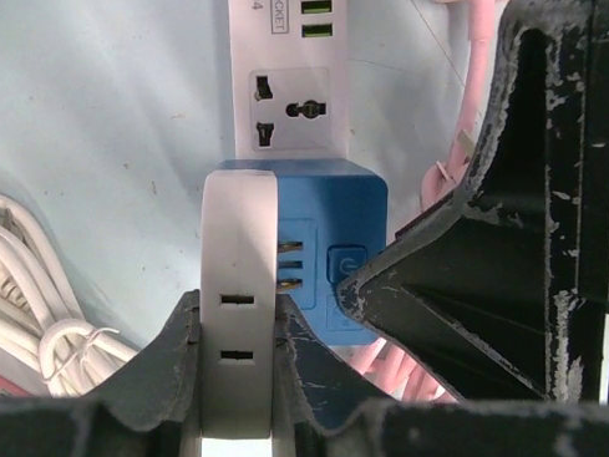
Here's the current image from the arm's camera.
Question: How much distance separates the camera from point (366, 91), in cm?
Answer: Around 26.0cm.

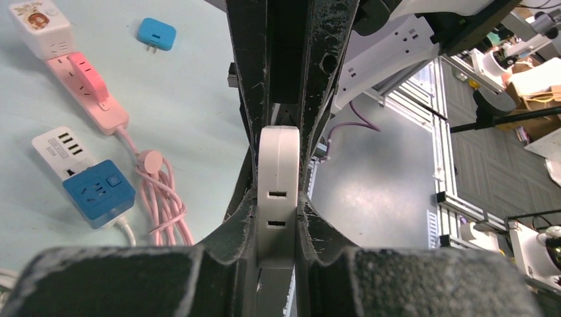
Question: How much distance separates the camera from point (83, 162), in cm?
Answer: Around 40.8cm.

